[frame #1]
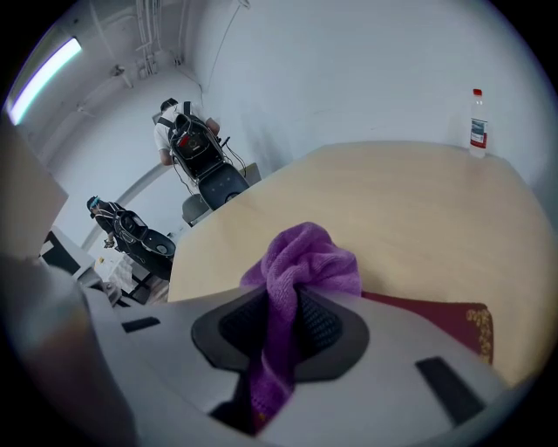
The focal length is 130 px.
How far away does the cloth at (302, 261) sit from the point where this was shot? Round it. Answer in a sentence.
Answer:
The image puts the cloth at (302, 261) at a depth of 11 cm.
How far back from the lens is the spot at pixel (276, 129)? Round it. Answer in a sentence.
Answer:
Seen from the camera, the spot at pixel (276, 129) lies at a depth of 105 cm.
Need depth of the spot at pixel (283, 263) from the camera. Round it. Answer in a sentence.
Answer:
The estimated depth of the spot at pixel (283, 263) from the camera is 11 cm.
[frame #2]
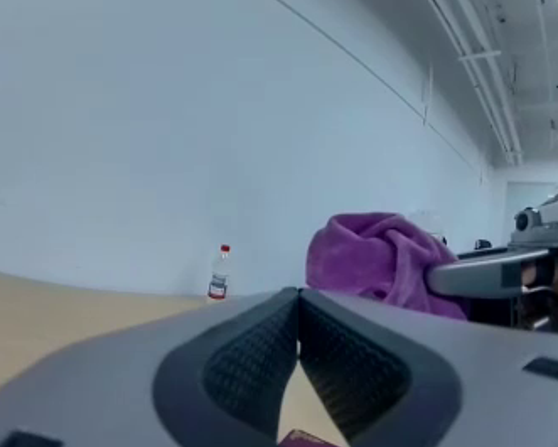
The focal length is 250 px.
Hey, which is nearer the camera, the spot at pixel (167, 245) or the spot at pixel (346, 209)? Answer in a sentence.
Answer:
In the comparison between the spot at pixel (167, 245) and the spot at pixel (346, 209), the closer to the camera is the spot at pixel (167, 245).
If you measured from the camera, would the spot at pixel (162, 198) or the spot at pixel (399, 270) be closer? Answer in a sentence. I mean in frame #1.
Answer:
Between the spot at pixel (162, 198) and the spot at pixel (399, 270), the one that comes first in depth is the spot at pixel (399, 270).
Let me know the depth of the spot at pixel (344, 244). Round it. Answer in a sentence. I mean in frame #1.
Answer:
The distance between the lens and the spot at pixel (344, 244) is 19 cm.
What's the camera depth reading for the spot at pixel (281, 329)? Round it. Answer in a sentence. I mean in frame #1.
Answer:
The z-distance from the camera to the spot at pixel (281, 329) is 9 cm.
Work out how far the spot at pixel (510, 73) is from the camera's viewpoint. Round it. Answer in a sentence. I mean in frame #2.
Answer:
The distance from the camera to the spot at pixel (510, 73) comes out to 240 cm.
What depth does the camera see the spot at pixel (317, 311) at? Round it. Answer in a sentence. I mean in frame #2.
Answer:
The image puts the spot at pixel (317, 311) at a depth of 10 cm.
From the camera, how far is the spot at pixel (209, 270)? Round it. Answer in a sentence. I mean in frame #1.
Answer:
The image puts the spot at pixel (209, 270) at a depth of 26 cm.
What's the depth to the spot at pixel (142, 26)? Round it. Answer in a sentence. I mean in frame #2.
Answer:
The distance from the camera to the spot at pixel (142, 26) comes out to 68 cm.
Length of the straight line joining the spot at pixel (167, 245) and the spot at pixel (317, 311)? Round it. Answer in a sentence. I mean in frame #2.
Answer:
Between the spot at pixel (167, 245) and the spot at pixel (317, 311), the distance is 93 cm.
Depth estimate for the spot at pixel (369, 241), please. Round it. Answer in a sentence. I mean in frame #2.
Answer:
From where the picture was taken, the spot at pixel (369, 241) is about 21 cm away.
